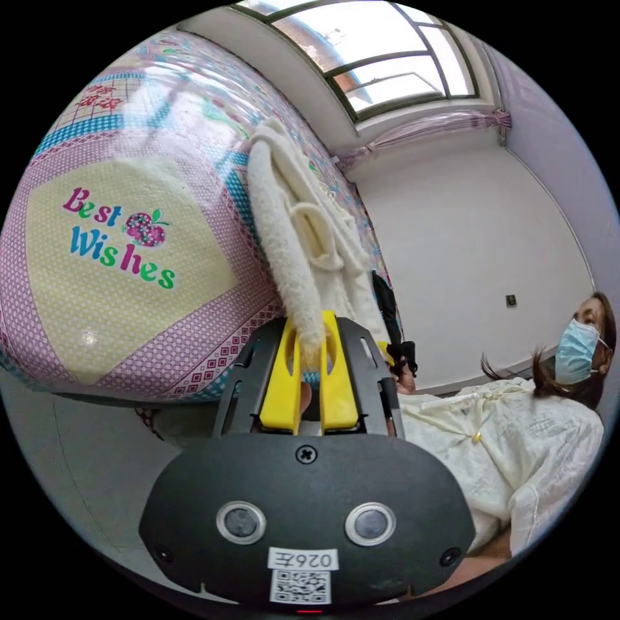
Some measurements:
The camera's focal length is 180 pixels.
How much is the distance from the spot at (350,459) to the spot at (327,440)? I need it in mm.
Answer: 9
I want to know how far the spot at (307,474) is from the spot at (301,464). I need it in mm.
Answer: 4
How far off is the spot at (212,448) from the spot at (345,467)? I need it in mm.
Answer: 43
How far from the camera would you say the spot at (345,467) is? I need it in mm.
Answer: 42
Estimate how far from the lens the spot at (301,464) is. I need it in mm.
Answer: 43
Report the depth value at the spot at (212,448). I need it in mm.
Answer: 45
